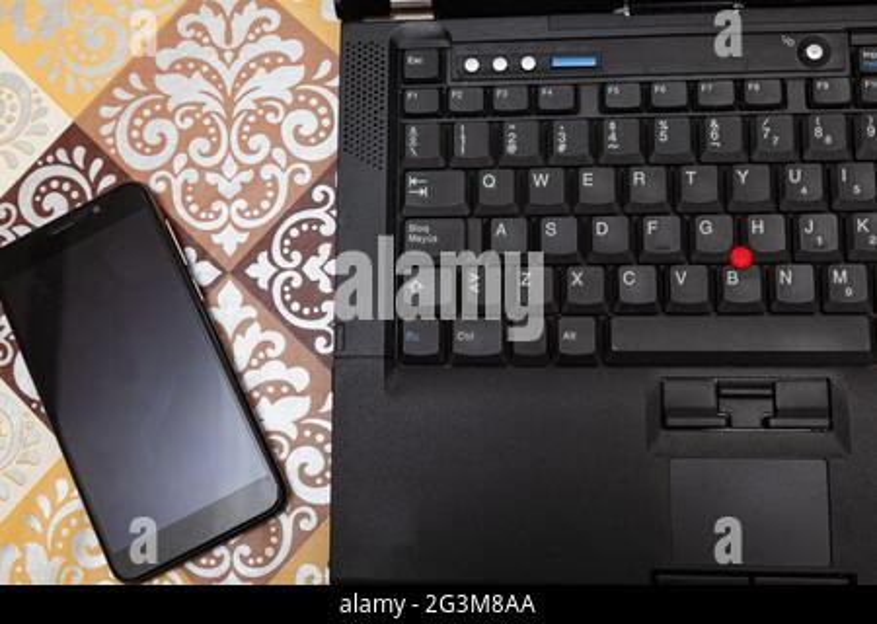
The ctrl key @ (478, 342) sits 51.1 centimetres from the camera.
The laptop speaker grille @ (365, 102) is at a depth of 53.1 centimetres.
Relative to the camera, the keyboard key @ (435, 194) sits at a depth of 52.0 centimetres.
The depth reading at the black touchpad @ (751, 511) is 50.4 centimetres.
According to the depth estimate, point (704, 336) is 50.8 centimetres from the camera.
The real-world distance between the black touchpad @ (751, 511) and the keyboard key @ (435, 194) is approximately 17.1 centimetres.
